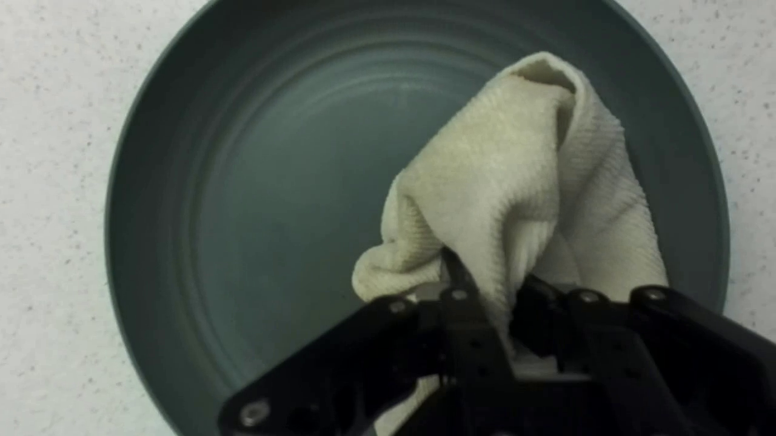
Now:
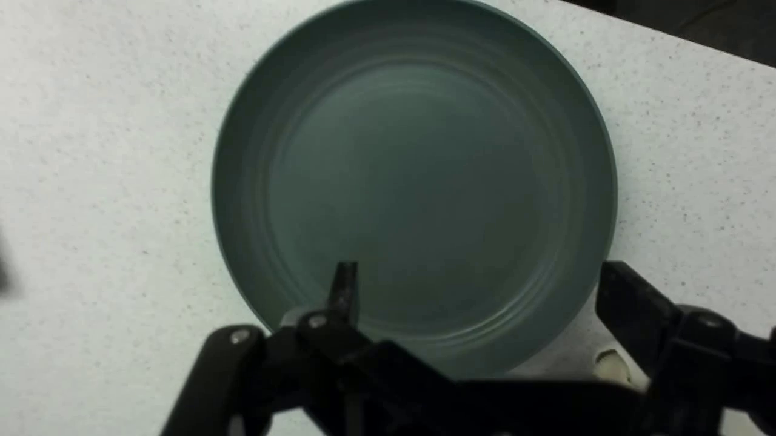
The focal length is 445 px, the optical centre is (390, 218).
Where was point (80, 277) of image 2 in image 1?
out of view
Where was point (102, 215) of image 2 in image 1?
out of view
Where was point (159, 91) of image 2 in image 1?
[34, 87]
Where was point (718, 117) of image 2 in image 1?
out of view
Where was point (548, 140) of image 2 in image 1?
hidden
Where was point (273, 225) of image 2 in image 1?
[184, 250]
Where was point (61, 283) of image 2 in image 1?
out of view
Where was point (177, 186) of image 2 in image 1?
[64, 211]
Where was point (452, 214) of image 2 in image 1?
hidden
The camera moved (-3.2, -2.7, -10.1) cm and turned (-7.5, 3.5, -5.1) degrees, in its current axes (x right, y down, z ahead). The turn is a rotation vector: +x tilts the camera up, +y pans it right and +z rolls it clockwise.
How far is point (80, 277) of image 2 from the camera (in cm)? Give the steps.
Same point in image 1: out of view, so can't triangulate
Estimated depth ≈ 35.0 cm
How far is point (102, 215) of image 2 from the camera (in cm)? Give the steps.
Same point in image 1: out of view, so can't triangulate
Estimated depth ≈ 33.7 cm
